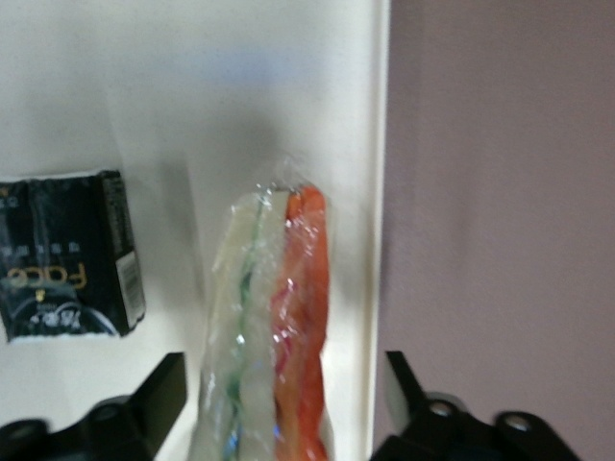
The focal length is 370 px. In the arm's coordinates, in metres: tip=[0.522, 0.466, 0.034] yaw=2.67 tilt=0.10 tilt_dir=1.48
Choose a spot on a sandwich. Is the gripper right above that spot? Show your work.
Sandwich: pixel (275, 317)
Going straight down, the gripper lands at: (288, 358)
Error right in the picture ≈ -0.003 m
Error up in the picture ≈ 0.024 m
Picture right, in the arm's axes = (cos(yaw), sin(yaw)) = (cos(2.67), sin(2.67)) = (-0.891, 0.454)
Picture up, in the arm's axes = (-sin(yaw), cos(yaw)) = (-0.454, -0.891)
Move = error right × picture right + error up × picture up = -0.003 × (-0.891, 0.454) + 0.024 × (-0.454, -0.891) = (-0.008, -0.023) m
Goal = tip + move = (0.522, 0.466) + (-0.008, -0.023) = (0.514, 0.443) m
Distance to move = √((-0.008)² + (-0.023)²) = 0.024 m
Lined up (within 0.02 m)? 0.024 ≥ 0.02, so no
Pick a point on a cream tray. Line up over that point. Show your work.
Cream tray: pixel (240, 114)
Going straight down, the gripper lands at: (288, 358)
Error right in the picture ≈ -0.019 m
Error up in the picture ≈ 0.101 m
Picture right, in the arm's axes = (cos(yaw), sin(yaw)) = (cos(2.67), sin(2.67)) = (-0.891, 0.454)
Picture up, in the arm's axes = (-sin(yaw), cos(yaw)) = (-0.454, -0.891)
Move = error right × picture right + error up × picture up = -0.019 × (-0.891, 0.454) + 0.101 × (-0.454, -0.891) = (-0.029, -0.099) m
Goal = tip + move = (0.522, 0.466) + (-0.029, -0.099) = (0.493, 0.367) m
Distance to move = √((-0.029)² + (-0.099)²) = 0.103 m
Lined up before moving (within 0.02 m)? 0.103 ≥ 0.02, so no
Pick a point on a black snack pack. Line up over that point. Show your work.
Black snack pack: pixel (63, 254)
Going straight down, the gripper lands at: (288, 358)
Error right in the picture ≈ -0.092 m
Error up in the picture ≈ 0.045 m
Picture right, in the arm's axes = (cos(yaw), sin(yaw)) = (cos(2.67), sin(2.67)) = (-0.891, 0.454)
Picture up, in the arm's axes = (-sin(yaw), cos(yaw)) = (-0.454, -0.891)
Move = error right × picture right + error up × picture up = -0.092 × (-0.891, 0.454) + 0.045 × (-0.454, -0.891) = (0.062, -0.082) m
Goal = tip + move = (0.522, 0.466) + (0.062, -0.082) = (0.584, 0.384) m
Distance to move = √(0.062² + (-0.082)²) = 0.103 m
Lined up before moving (within 0.02 m)? 0.103 ≥ 0.02, so no
